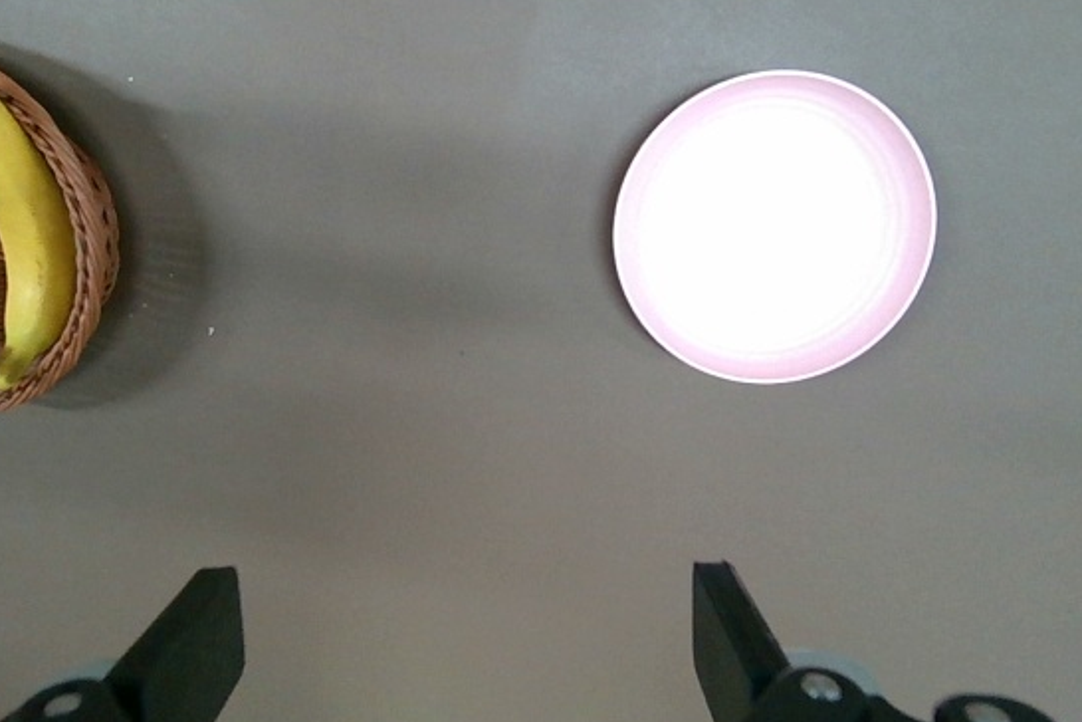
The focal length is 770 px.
Query: How much is the width of the pale pink round plastic plate? No need to be exact.
Result: Maybe 20 centimeters.
Query: Could you estimate how far the pale pink round plastic plate is from the camera? No need to be exact.
Result: 49 centimeters or so.
